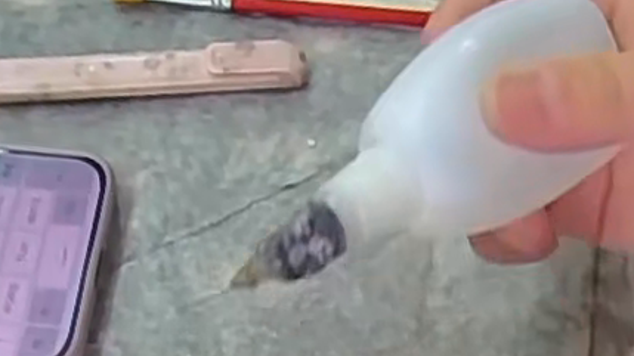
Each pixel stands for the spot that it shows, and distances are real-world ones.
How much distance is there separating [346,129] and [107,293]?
9.8 cm

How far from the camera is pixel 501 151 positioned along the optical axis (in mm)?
210

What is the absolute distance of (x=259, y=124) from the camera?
1.150ft

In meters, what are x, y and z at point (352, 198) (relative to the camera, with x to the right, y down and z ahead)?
(0.007, 0.004, 0.204)

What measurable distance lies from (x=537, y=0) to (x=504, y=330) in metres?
0.11

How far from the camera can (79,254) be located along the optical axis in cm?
30.7

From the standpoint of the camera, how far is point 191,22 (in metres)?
0.38

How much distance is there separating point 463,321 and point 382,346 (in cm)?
2.6

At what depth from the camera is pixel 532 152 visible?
21.2 cm

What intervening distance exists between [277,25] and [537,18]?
164mm

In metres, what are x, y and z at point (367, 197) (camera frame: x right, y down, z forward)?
(0.010, 0.004, 0.205)

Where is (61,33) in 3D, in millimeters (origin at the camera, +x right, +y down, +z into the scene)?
(-93, -53, 370)

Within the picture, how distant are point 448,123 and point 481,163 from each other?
0.034ft

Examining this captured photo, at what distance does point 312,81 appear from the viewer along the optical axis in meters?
0.36

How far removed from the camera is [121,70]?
35.0 centimetres

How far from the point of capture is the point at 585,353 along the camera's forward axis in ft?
1.01

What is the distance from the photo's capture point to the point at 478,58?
21.3 centimetres

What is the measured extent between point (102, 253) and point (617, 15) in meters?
0.17
